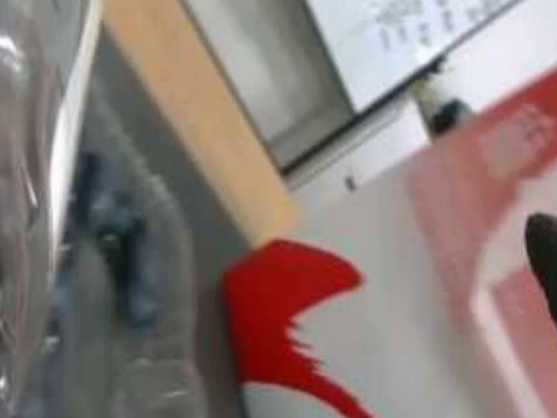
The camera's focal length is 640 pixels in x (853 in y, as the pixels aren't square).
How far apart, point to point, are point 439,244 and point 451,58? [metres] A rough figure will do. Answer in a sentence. The direct distance between point 439,244 and point 451,58 works out to 2.90 m.
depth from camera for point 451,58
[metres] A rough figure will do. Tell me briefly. The depth at point 451,58 is 3.13 m.
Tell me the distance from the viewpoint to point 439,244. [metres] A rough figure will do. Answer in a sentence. In this image, the depth of point 439,244 is roughly 0.37 m.
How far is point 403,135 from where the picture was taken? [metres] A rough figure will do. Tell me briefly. In camera coordinates, point 403,135 has a depth of 3.32 m.
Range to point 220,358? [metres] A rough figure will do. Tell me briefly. The range from the camera to point 220,358 is 0.41 m.
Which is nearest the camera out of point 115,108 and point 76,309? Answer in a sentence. Of point 76,309 and point 115,108, the one nearer the lens is point 76,309.
